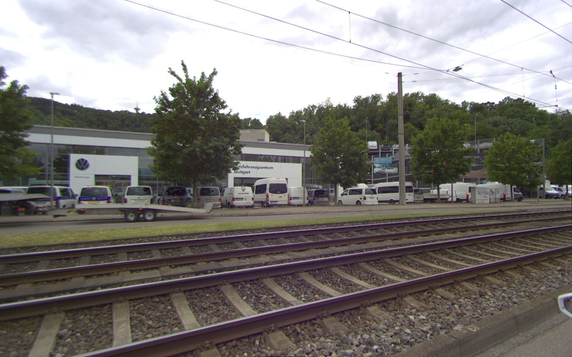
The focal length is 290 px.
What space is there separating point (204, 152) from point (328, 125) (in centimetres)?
1050

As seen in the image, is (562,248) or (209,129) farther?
(209,129)

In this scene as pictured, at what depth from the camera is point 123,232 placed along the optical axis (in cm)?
812

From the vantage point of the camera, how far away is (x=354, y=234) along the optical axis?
9.07 m

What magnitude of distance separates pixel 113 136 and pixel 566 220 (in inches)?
1320

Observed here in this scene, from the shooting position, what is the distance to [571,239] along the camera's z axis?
823 cm

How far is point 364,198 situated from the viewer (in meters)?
28.5

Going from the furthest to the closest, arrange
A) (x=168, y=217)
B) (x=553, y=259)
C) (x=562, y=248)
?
(x=168, y=217) > (x=562, y=248) > (x=553, y=259)

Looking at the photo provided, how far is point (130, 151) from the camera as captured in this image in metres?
33.6

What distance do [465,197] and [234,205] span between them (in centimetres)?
2789

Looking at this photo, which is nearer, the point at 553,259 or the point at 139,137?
the point at 553,259

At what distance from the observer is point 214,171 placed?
1934cm

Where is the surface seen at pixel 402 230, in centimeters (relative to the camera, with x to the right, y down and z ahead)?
(344, 145, 878)

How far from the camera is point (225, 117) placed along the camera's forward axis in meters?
18.7

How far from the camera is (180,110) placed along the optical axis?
17.7m

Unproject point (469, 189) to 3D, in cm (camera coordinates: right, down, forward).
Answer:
(1817, 82, 2931)

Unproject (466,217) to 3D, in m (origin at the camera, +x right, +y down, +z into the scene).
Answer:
(7.84, 1.54, 12.86)

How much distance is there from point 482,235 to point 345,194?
2291 centimetres

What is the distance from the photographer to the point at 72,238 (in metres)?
7.24

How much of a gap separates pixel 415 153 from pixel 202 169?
21024 mm

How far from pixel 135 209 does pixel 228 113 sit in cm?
862

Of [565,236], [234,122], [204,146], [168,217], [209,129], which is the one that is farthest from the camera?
[234,122]
